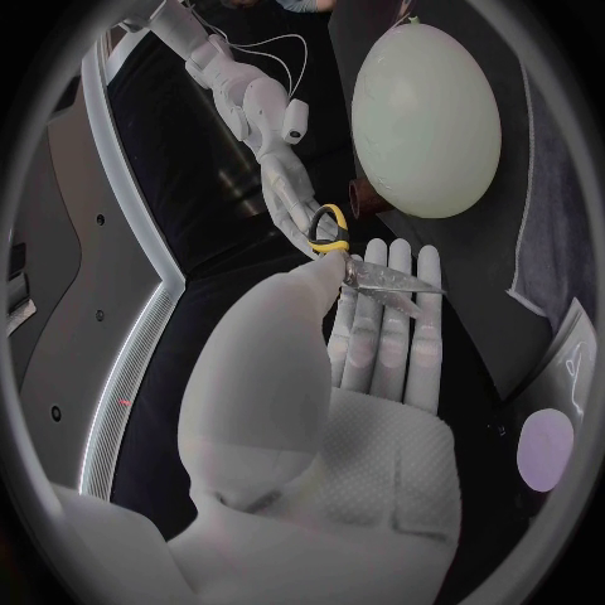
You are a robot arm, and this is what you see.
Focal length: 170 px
- farther from viewpoint the point at (x=242, y=246) vs the point at (x=387, y=218): the point at (x=242, y=246)
- farther from viewpoint the point at (x=208, y=126) vs the point at (x=172, y=199): the point at (x=172, y=199)
- farther from viewpoint the point at (x=213, y=153) vs the point at (x=165, y=393): the point at (x=213, y=153)
